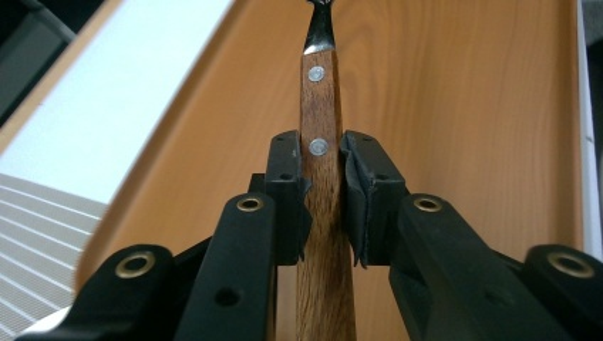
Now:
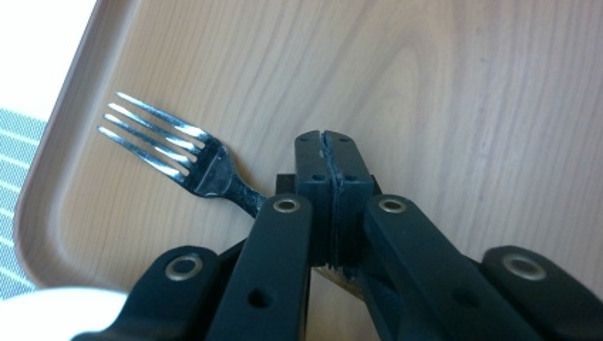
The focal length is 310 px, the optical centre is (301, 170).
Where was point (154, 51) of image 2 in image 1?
[179, 163]
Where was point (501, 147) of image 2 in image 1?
hidden
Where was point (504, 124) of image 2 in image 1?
hidden
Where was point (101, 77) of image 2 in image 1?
[144, 179]
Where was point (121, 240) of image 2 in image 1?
hidden
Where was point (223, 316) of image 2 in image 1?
on the gripper
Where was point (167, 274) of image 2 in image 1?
on the gripper
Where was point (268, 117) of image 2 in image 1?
hidden
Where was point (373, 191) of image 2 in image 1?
on the gripper
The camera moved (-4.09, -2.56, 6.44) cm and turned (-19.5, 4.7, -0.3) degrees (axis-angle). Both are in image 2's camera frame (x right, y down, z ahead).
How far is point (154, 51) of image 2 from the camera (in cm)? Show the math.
Same point in image 1: (179, 163)
Lens distortion: small
Without the rotation = (179, 163) rotated by (19.5, -4.7, 0.3) degrees = (139, 49)
Shift in x = 139 - 154 = -15 px
Pixels from centre = 139 - 301 = -162 px
Depth = (focal length × move right - pixels from centre × move ahead) / shift = (310 × (-4.09) - (-162) × 6.44) / (-15) = (-1267.9 - (-1043.28)) / (-15) = -224.62 / (-15) = 15.0 cm
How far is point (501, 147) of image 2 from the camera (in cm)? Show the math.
Same point in image 1: hidden, so can't triangulate
Depth ≈ 10.3 cm
